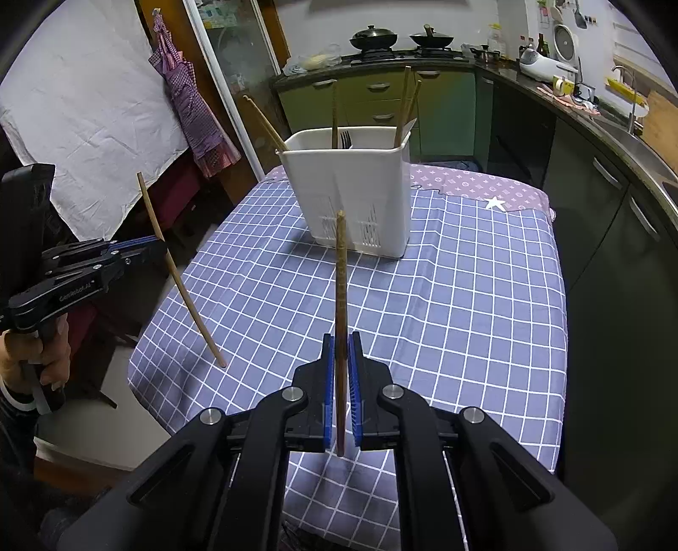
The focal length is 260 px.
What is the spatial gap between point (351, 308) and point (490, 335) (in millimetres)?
167

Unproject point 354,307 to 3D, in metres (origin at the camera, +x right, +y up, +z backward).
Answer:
(0.021, -0.032, -0.310)

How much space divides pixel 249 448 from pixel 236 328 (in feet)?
0.959

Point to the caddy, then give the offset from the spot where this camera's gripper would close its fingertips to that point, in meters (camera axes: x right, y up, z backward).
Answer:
(351, 190), offset (0.015, 0.133, -0.143)

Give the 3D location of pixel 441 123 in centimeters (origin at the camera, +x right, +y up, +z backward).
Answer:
(70.4, 104.8, -141.6)

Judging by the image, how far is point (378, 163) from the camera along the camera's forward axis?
0.751 feet

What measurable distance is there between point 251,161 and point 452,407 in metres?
1.351

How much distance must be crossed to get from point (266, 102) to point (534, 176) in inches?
59.42

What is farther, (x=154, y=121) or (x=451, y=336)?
(x=154, y=121)

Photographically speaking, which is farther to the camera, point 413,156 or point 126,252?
point 413,156

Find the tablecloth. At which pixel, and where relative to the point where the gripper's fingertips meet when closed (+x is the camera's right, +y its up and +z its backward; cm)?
[466, 296], offset (15.3, 1.7, -15.4)

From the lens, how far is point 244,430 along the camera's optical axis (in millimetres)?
70

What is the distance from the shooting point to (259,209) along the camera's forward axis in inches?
19.25

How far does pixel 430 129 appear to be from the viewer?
4.831 ft

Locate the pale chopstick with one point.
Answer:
[178, 276]

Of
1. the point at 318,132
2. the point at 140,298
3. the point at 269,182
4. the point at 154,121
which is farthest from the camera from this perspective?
the point at 140,298

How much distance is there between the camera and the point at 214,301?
0.366 metres

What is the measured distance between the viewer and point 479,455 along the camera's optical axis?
53 mm

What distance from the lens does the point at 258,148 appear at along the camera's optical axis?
4.156 ft

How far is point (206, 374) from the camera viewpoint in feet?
0.964

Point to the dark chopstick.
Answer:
(340,296)
